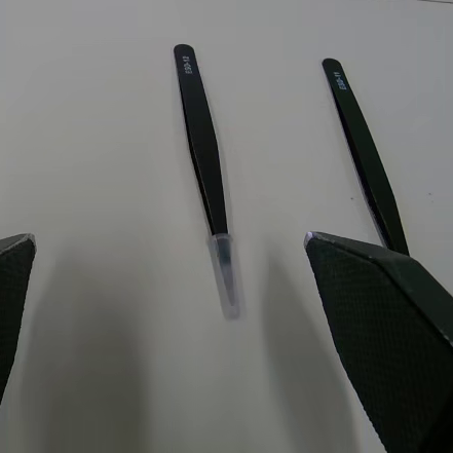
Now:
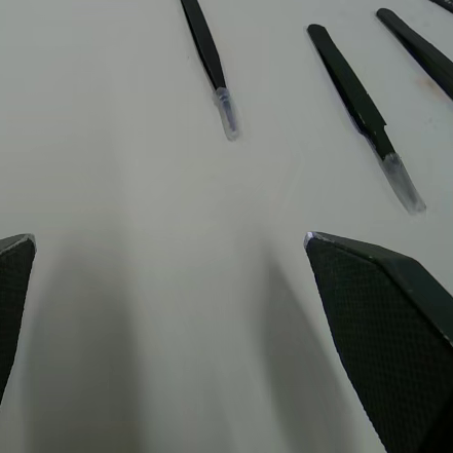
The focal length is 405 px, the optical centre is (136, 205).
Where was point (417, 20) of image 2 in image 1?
out of view
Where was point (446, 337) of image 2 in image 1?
on the gripper
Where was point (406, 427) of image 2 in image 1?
on the gripper
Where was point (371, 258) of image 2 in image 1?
on the gripper
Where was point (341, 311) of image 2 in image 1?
on the gripper
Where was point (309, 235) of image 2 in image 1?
on the gripper
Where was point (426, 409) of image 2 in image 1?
on the gripper
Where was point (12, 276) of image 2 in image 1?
on the gripper
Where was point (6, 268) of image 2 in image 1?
on the gripper
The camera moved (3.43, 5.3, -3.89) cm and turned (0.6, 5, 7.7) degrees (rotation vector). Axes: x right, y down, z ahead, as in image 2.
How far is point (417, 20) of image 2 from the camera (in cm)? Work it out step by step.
Match in image 1: out of view, so can't triangulate
Estimated depth ~ 19.7 cm
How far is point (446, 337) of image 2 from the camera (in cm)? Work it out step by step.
Match in image 1: it moves with the camera, so can't triangulate
Estimated depth ~ 5.7 cm
